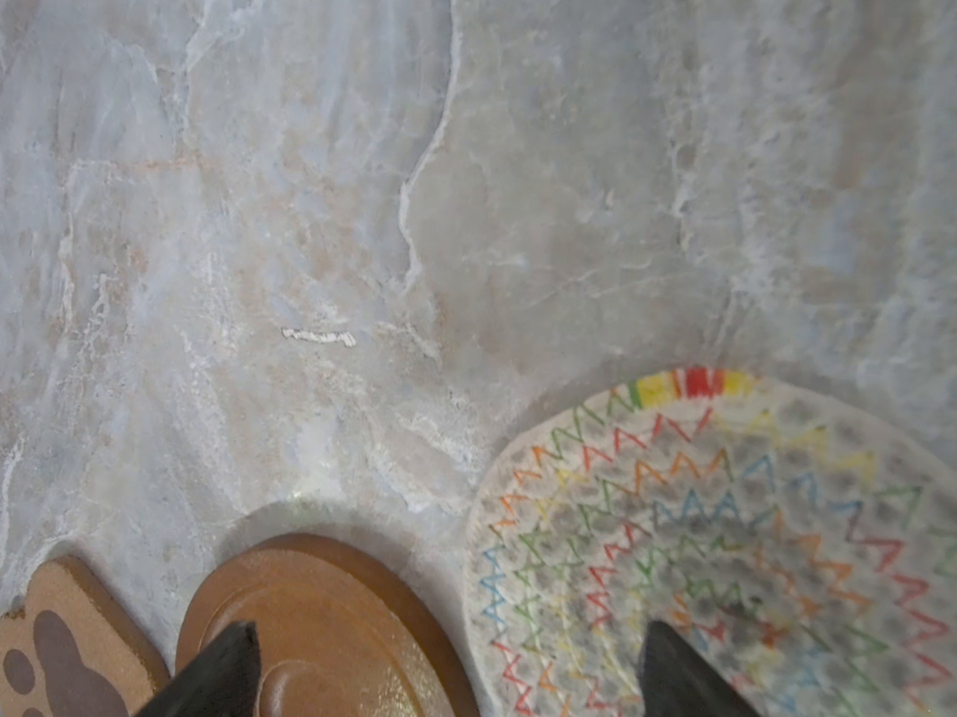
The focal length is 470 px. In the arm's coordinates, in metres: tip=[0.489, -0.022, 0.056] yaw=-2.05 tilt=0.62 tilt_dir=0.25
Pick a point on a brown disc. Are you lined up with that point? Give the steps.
Brown disc: pixel (365, 700)
Going straight down, the gripper lands at: (490, 578)
Gap right in the picture ≈ -0.037 m
Gap up in the picture ≈ -0.037 m
Picture right, in the arm's axes = (cos(yaw), sin(yaw)) = (cos(-2.05), sin(-2.05)) = (-0.461, -0.887)
Picture up, in the arm's axes = (-sin(yaw), cos(yaw)) = (0.887, -0.461)
Move = gap right × picture right + gap up × picture up = -0.037 × (-0.461, -0.887) + (-0.037) × (0.887, -0.461) = (-0.016, 0.050) m
Goal = tip + move = (0.489, -0.022) + (-0.016, 0.050) = (0.473, 0.028) m
Distance to move = √((-0.016)² + 0.050²) = 0.052 m
Lined up (within 0.02 m)? 0.052 ≥ 0.02, so no
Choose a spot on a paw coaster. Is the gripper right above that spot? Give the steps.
Paw coaster: pixel (76, 665)
Going straight down, the gripper lands at: (490, 578)
Gap right in the picture ≈ -0.182 m
Gap up in the picture ≈ -0.063 m
Picture right, in the arm's axes = (cos(yaw), sin(yaw)) = (cos(-2.05), sin(-2.05)) = (-0.461, -0.887)
Picture up, in the arm's axes = (-sin(yaw), cos(yaw)) = (0.887, -0.461)
Move = gap right × picture right + gap up × picture up = -0.182 × (-0.461, -0.887) + (-0.063) × (0.887, -0.461) = (0.028, 0.190) m
Goal = tip + move = (0.489, -0.022) + (0.028, 0.190) = (0.517, 0.168) m
Distance to move = √(0.028² + 0.190²) = 0.192 m
Lined up (within 0.02 m)? 0.192 ≥ 0.02, so no
